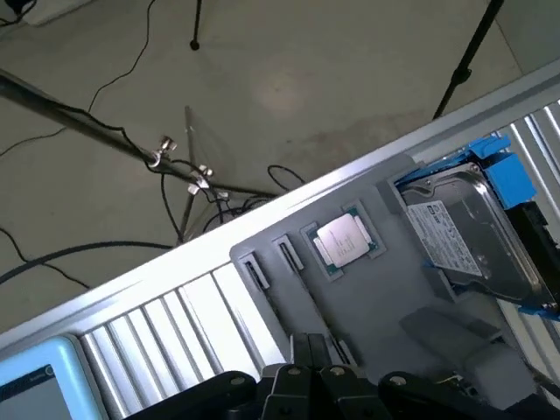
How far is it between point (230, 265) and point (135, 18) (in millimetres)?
1269

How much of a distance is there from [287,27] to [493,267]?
1258mm

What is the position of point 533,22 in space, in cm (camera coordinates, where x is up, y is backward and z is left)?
(65.7, -116.9, -87.0)

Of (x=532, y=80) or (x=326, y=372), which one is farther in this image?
(x=532, y=80)

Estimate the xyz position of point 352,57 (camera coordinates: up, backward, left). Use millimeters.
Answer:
(573, -1252, -266)

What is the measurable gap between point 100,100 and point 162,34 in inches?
12.83

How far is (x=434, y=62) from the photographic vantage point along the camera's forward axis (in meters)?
1.252

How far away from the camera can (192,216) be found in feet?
3.757

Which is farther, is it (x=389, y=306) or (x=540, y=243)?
(x=389, y=306)

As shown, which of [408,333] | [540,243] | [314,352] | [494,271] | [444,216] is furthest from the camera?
[408,333]

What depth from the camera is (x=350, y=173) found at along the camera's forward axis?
0.349 metres

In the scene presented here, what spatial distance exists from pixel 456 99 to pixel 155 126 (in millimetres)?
1088

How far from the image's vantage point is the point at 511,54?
49.52 inches

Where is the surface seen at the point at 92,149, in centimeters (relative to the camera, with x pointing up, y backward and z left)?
(23.3, -122.7, 67.1)

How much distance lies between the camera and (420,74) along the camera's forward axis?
1249 millimetres

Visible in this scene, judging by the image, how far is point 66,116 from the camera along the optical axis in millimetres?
297

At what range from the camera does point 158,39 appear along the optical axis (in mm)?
1234

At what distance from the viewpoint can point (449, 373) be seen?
11.94 inches

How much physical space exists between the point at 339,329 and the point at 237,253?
12.4cm

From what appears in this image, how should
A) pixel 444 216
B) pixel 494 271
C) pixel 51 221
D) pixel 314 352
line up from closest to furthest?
1. pixel 314 352
2. pixel 494 271
3. pixel 444 216
4. pixel 51 221

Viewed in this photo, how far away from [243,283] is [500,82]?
136.3cm

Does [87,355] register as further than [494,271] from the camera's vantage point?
Yes

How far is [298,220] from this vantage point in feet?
1.116
